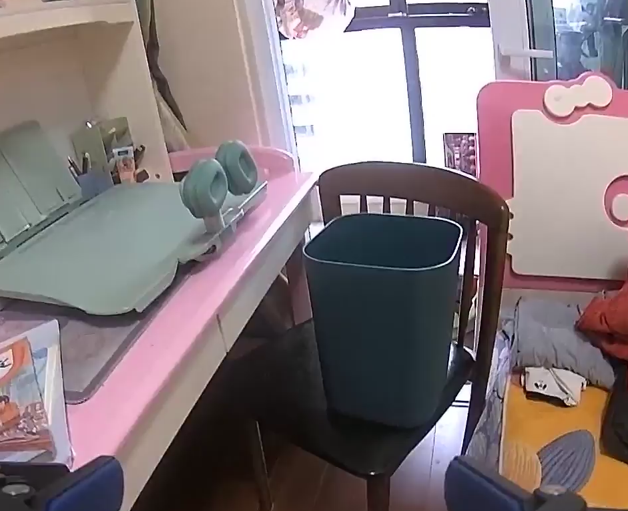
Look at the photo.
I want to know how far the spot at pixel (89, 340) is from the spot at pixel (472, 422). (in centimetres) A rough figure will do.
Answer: 82cm.
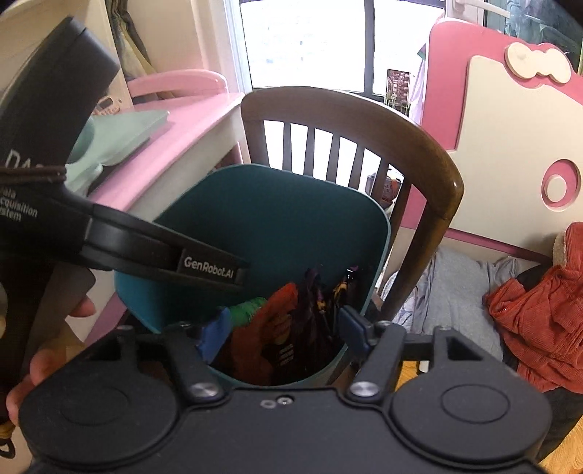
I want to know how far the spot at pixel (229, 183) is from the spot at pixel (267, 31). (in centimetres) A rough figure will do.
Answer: 218cm.
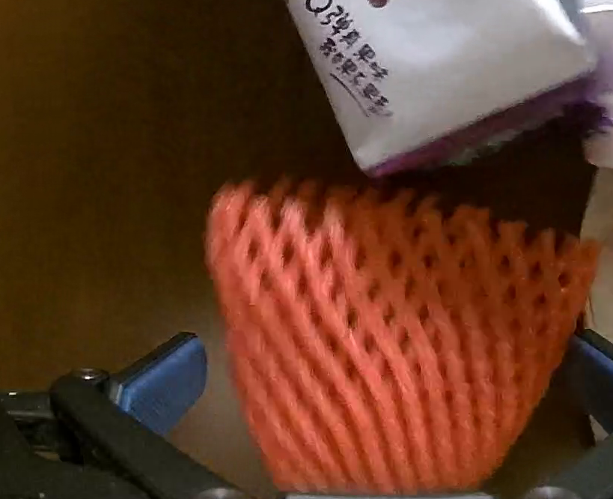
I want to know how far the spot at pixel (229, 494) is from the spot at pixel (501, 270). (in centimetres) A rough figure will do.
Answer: 8cm.
